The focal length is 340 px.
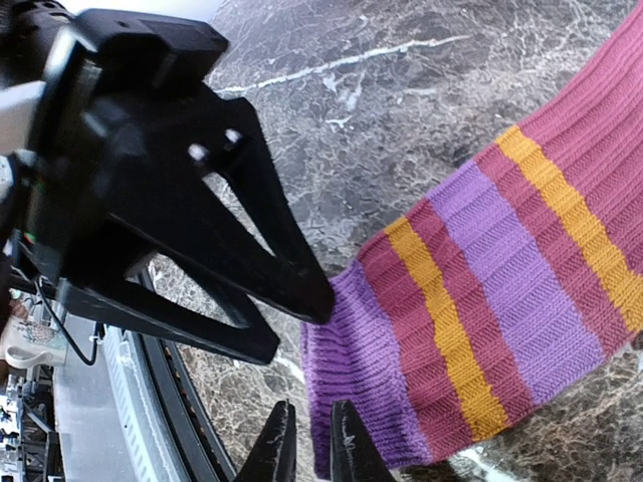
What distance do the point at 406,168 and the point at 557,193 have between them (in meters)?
0.06

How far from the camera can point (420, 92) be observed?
142 millimetres

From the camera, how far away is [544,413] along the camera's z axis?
0.245ft

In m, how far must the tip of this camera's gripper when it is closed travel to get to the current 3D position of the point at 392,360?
0.03

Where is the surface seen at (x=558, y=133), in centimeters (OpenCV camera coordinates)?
(8.2, -3.6, 9.0)

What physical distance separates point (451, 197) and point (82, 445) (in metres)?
0.52

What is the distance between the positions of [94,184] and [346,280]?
9.5cm

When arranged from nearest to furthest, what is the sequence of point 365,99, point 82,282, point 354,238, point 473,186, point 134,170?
point 134,170
point 82,282
point 473,186
point 354,238
point 365,99

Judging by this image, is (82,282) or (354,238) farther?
(354,238)

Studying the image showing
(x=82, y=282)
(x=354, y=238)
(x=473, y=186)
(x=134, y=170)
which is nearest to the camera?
(x=134, y=170)

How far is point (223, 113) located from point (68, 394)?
2.025 feet

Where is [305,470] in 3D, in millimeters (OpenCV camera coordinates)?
(-3, 95, 122)

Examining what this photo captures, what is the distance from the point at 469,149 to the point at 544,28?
0.226 ft

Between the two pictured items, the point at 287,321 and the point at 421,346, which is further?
the point at 287,321

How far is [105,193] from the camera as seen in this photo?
66mm

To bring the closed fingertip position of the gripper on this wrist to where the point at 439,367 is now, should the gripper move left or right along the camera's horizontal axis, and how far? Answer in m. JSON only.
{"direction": "right", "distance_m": 0.039}

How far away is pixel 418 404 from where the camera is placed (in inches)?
3.75

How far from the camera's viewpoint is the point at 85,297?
0.285 feet

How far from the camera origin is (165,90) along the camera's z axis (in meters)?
0.08

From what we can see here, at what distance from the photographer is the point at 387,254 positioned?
12.3 centimetres

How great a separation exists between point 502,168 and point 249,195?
0.09m

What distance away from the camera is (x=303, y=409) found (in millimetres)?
134

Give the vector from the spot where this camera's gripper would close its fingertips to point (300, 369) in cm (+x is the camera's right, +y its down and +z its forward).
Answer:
(-0.5, 0.3, 4.8)

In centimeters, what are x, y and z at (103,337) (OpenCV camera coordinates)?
(-24.8, 11.5, 35.0)

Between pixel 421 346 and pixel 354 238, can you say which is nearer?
pixel 421 346

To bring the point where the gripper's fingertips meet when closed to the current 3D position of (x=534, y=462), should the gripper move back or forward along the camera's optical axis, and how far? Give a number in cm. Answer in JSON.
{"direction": "back", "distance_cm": 2.3}

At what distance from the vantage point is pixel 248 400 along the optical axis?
0.520 ft
